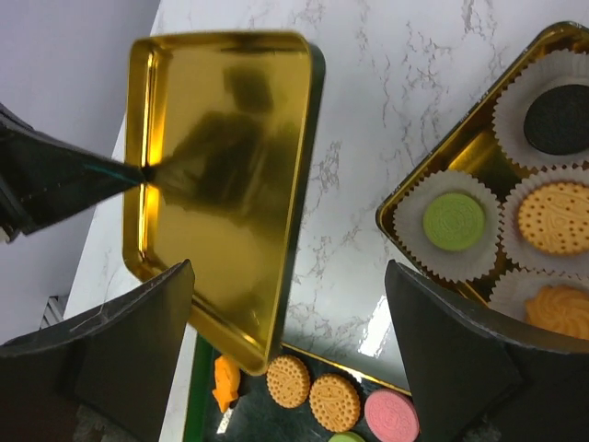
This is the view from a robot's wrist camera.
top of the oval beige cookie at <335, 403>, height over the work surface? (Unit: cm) 1.6 cm.
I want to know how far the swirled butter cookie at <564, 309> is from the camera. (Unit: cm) 22.3 cm.
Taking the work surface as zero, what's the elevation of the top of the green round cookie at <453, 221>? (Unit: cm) 1.6 cm.
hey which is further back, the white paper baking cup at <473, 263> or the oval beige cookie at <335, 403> The oval beige cookie.
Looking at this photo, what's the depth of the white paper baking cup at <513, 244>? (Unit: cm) 23.9 cm.
